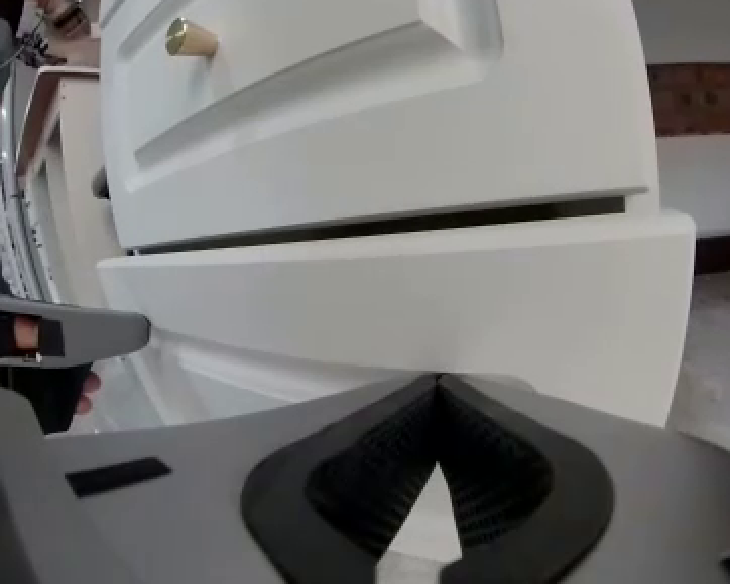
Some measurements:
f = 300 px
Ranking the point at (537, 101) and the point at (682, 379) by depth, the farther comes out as the point at (682, 379).
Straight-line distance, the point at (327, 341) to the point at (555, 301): ninety-two millimetres.
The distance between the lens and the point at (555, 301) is ninety-one millimetres.
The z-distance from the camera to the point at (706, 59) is two hundred sixty-two millimetres.
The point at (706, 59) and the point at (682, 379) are six hundred eighty-five millimetres apart.
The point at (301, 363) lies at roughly one hundred forty-nine millimetres from the camera.
